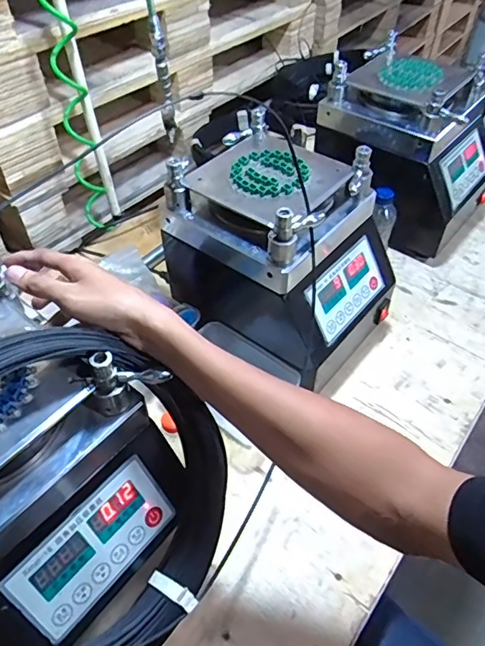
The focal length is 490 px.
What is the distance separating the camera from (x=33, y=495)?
0.408m

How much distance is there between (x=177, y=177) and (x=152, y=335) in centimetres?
30.6

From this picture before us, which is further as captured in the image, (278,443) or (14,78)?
(14,78)

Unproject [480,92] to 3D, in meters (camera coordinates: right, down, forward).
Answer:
(0.416, -0.405, 0.862)

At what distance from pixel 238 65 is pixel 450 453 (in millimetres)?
1060

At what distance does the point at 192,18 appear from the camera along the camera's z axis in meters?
1.056

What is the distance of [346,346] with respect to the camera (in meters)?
0.793

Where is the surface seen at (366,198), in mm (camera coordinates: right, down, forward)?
(173, -175, 692)

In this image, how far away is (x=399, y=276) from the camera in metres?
0.929

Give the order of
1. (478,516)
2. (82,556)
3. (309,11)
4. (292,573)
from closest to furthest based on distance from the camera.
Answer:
(478,516) < (82,556) < (292,573) < (309,11)

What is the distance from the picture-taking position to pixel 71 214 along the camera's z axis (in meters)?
1.093

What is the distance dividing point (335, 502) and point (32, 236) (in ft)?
2.712

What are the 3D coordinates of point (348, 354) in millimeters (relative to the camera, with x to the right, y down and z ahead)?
(169, 50, 791)

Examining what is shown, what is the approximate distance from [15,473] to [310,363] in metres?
0.379

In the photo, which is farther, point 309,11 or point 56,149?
point 309,11

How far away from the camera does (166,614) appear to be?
45.5 cm

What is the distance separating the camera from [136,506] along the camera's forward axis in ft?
1.587

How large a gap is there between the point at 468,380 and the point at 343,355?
0.195m

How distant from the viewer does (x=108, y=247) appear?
3.273 feet

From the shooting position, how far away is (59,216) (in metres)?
1.018

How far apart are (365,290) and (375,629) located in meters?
0.439

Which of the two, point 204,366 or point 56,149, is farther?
point 56,149

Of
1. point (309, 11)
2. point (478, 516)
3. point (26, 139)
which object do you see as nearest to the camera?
point (478, 516)
